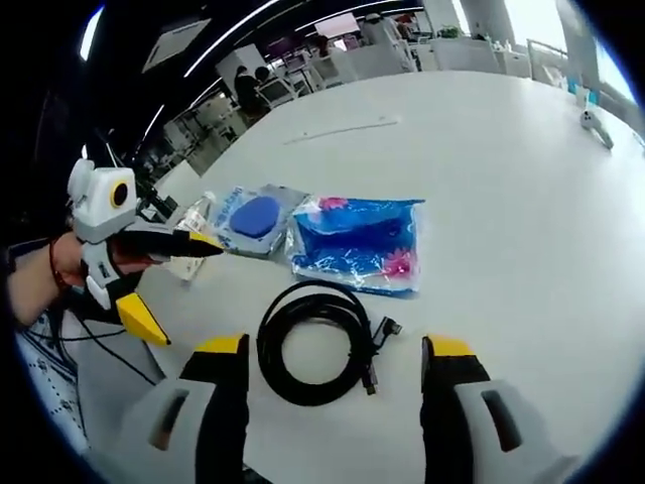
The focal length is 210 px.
1. Which is further off, the long thin white strip @ 343,128 or point 201,327?
The long thin white strip @ 343,128.
2. Which is more close to camera, point 393,144 or point 205,248?
Point 205,248.
3. How distant is the long thin white strip @ 343,128 from point 201,327?
0.469 meters.
4. Camera distance of point 338,184?
0.302 meters.
5. Give me the range from the camera to point 312,89.
2.911 meters.
6. Say which is more distant from the camera: point 168,314 or point 380,336.
Point 168,314.
7. I'm wondering how far point 168,314 is from point 205,248.
0.200 meters.
